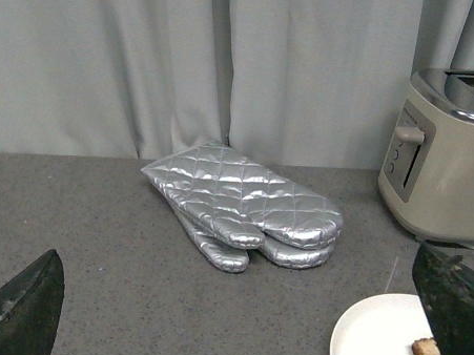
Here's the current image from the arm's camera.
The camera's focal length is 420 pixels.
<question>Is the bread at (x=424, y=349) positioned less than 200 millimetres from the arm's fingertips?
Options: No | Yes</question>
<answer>No</answer>
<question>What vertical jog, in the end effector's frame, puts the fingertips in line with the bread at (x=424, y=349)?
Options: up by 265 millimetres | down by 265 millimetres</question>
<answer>down by 265 millimetres</answer>
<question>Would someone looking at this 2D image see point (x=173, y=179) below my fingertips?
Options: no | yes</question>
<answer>no</answer>
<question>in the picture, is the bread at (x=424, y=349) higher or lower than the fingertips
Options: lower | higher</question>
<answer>lower</answer>
